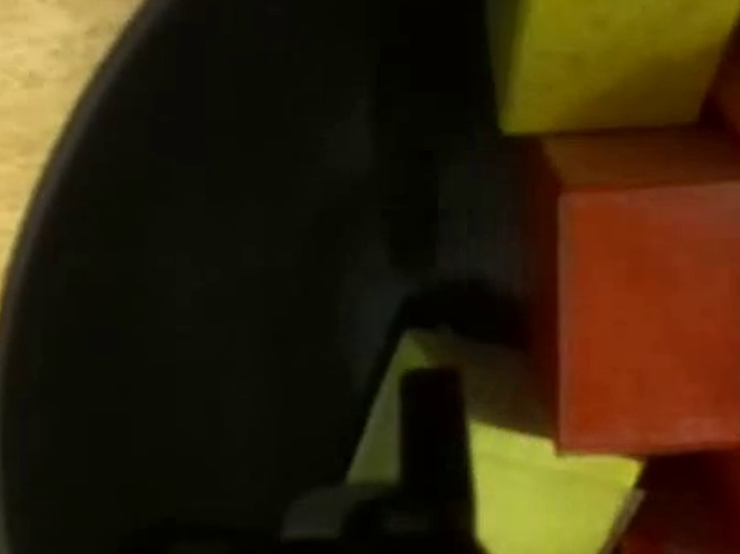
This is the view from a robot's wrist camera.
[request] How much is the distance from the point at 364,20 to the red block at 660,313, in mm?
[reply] 55mm.
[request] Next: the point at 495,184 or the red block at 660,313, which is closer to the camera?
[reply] The red block at 660,313.
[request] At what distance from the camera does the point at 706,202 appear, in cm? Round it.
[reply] 16cm.
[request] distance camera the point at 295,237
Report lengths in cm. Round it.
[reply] 19cm.
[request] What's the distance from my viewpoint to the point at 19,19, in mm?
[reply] 193mm.
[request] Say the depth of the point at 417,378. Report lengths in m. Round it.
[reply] 0.16m.
